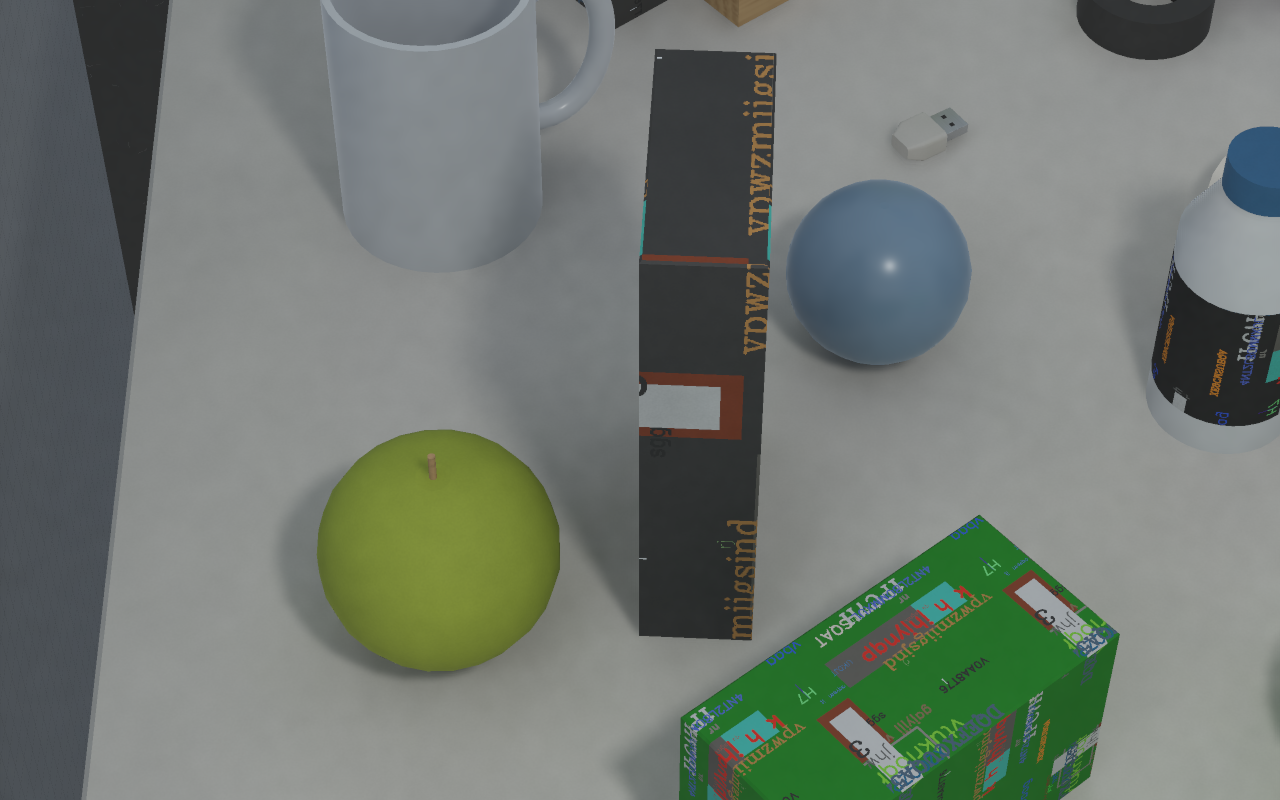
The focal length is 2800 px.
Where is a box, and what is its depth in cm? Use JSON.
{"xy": [703, 339], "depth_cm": 83.1}
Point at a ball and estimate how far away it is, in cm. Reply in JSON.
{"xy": [878, 272], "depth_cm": 97.6}
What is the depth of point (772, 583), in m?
0.956
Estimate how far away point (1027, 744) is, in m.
0.849
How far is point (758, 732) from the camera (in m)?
0.821
